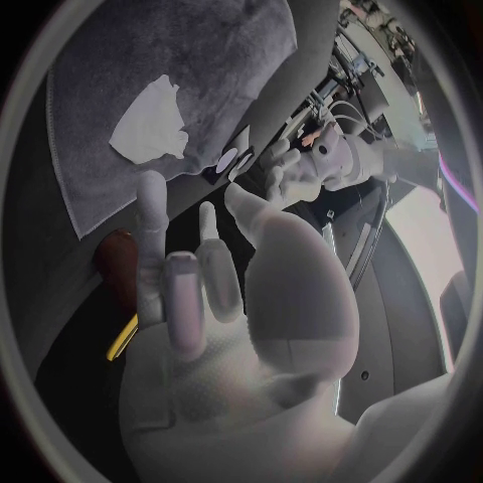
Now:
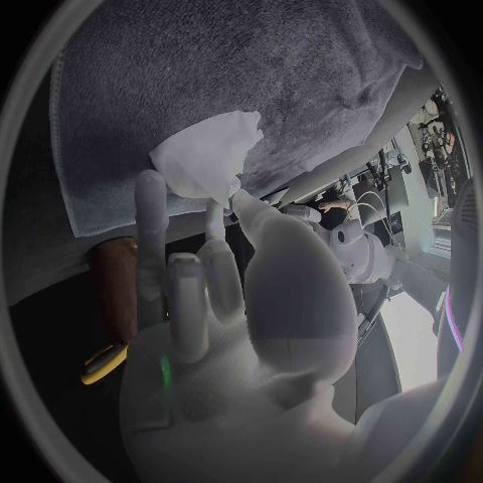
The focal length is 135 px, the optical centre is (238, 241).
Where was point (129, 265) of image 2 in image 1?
[126, 247]
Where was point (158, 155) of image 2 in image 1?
[115, 140]
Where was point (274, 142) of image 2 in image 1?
[195, 87]
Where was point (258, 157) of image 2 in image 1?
[190, 106]
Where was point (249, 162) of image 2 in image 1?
[185, 114]
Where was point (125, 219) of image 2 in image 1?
[111, 208]
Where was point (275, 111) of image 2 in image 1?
[177, 66]
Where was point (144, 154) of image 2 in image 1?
[106, 144]
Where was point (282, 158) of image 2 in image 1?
[215, 97]
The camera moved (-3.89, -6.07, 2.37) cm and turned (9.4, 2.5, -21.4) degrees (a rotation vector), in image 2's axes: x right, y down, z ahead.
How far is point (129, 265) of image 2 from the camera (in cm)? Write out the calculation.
Same point in image 1: (126, 247)
Lens distortion: too large to triangulate
Depth by eye ≈ 15.0 cm
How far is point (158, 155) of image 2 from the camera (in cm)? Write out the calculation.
Same point in image 1: (115, 140)
Lens distortion: too large to triangulate
Depth by eye ≈ 7.1 cm
